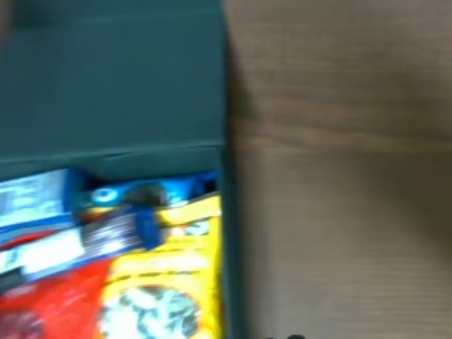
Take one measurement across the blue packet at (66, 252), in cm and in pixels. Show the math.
Real size ≈ 2.6 cm
Edge pixels: (60, 231), (72, 268)
Size in the image = √((72 - 60)² + (268 - 231)²) = 39 px
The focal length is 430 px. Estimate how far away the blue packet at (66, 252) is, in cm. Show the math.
Distance from the camera = focal length × real size / size in the image = 430 × 2.6 / 39 = 28.7 cm
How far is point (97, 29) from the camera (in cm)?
37.1
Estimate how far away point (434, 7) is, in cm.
39.8
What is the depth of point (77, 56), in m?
0.342
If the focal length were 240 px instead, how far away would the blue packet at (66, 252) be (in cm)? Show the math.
Distance from the camera = focal length × real size / size in the image = 240 × 2.6 / 39 = 16.0 cm
